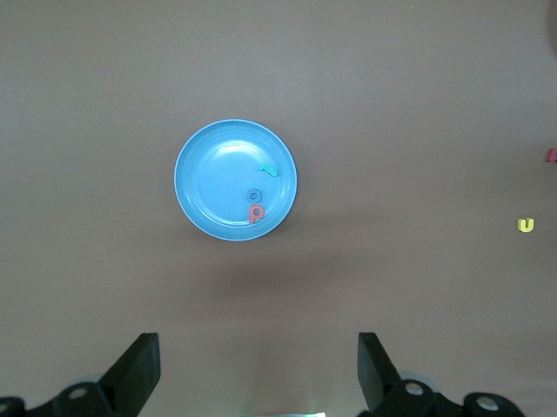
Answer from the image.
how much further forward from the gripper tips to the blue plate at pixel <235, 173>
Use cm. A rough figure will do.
41 cm

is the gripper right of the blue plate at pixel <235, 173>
yes

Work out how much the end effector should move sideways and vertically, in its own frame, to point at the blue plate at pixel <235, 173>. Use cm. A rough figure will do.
left: 7 cm, up: 9 cm

